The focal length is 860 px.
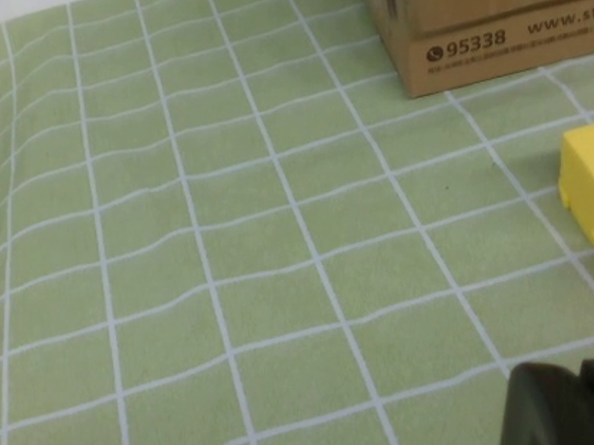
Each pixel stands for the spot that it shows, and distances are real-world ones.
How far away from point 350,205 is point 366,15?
173mm

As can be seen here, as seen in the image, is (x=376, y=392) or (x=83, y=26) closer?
(x=376, y=392)

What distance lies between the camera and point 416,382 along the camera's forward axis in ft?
1.098

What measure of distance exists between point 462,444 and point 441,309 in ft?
0.205

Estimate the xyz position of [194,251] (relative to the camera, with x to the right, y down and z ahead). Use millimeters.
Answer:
(-48, 14, 405)

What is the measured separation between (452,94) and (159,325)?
0.661ft

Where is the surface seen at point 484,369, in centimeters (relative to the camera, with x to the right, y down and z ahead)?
(7.0, 5.5, 33.5)

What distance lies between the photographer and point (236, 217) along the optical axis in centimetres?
41.8

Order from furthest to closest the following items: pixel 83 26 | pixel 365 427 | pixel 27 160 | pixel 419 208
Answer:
pixel 83 26 > pixel 27 160 > pixel 419 208 > pixel 365 427

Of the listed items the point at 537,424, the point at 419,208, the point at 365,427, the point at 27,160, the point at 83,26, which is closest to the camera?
the point at 537,424

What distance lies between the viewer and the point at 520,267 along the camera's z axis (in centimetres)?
36.9

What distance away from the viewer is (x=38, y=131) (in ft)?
1.648

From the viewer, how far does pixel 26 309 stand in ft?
1.296

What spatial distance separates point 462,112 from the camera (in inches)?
17.77

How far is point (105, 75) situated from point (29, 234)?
0.465 ft

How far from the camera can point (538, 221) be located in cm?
38.7

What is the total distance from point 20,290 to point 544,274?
0.235 metres

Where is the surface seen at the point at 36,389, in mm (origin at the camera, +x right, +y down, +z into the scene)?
(-109, 70, 359)

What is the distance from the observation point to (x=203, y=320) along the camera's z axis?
0.372 metres

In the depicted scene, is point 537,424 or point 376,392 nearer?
point 537,424

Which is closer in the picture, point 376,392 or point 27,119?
point 376,392

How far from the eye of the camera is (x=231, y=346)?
0.360 m

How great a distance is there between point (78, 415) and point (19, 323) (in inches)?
2.61
